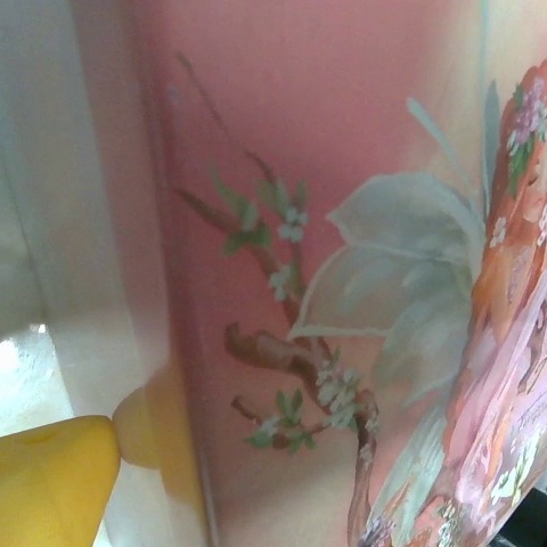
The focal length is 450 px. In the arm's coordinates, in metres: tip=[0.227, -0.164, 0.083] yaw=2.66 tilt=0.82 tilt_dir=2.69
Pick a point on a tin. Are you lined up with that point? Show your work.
Tin: pixel (356, 261)
Where the gripper would land, going straight down: (340, 440)
Offset right in the picture ≈ -0.002 m
Offset up in the picture ≈ 0.042 m
Picture right, in the arm's axes = (cos(yaw), sin(yaw)) = (cos(2.66), sin(2.66)) = (-0.886, 0.463)
Picture up, in the arm's axes = (-sin(yaw), cos(yaw)) = (-0.463, -0.886)
Move = offset right * picture right + offset up * picture up = -0.002 * (-0.886, 0.463) + 0.042 * (-0.463, -0.886) = (-0.018, -0.038) m
Target = tip + move = (0.227, -0.164) + (-0.018, -0.038) = (0.209, -0.202) m
Distance to move = sqrt((-0.018)^2 + (-0.038)^2) = 0.042 m
Lined up (within 0.02 m)? 0.042 >= 0.02, so no
